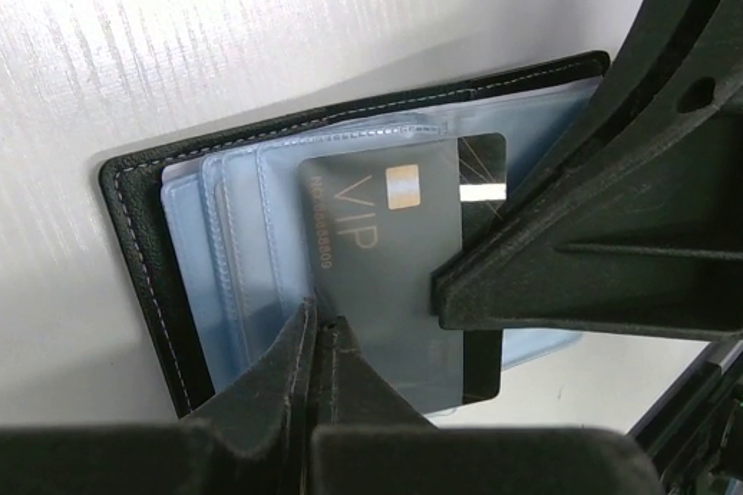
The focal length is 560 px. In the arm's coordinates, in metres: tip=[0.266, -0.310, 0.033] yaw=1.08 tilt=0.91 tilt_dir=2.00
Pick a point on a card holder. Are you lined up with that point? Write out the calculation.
Card holder: pixel (129, 178)
Spot straight below the gripper: (292, 313)
Offset right in the image ≈ -0.044 m
Offset up in the image ≈ 0.040 m
Image right, in the arm's axes = (cos(yaw), sin(yaw)) = (cos(1.08), sin(1.08)) = (0.471, 0.882)
Image up, in the arm's axes = (-sin(yaw), cos(yaw)) = (-0.882, 0.471)
Move = offset right × image right + offset up × image up = -0.044 × (0.471, 0.882) + 0.040 × (-0.882, 0.471) = (-0.056, -0.020) m
Target = tip + move = (0.266, -0.310) + (-0.056, -0.020) = (0.210, -0.330) m
Length of the move = √((-0.056)² + (-0.020)²) = 0.059 m
Lined up (within 0.02 m)? 0.059 ≥ 0.02, so no
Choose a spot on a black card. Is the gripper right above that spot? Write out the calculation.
Black card: pixel (387, 218)
Spot straight below the gripper: (292, 313)
Offset right in the image ≈ 0.013 m
Offset up in the image ≈ 0.029 m
Image right, in the arm's axes = (cos(yaw), sin(yaw)) = (cos(1.08), sin(1.08)) = (0.471, 0.882)
Image up, in the arm's axes = (-sin(yaw), cos(yaw)) = (-0.882, 0.471)
Move = offset right × image right + offset up × image up = 0.013 × (0.471, 0.882) + 0.029 × (-0.882, 0.471) = (-0.019, 0.025) m
Target = tip + move = (0.266, -0.310) + (-0.019, 0.025) = (0.247, -0.285) m
Length of the move = √((-0.019)² + 0.025²) = 0.031 m
Lined up (within 0.02 m)? 0.031 ≥ 0.02, so no
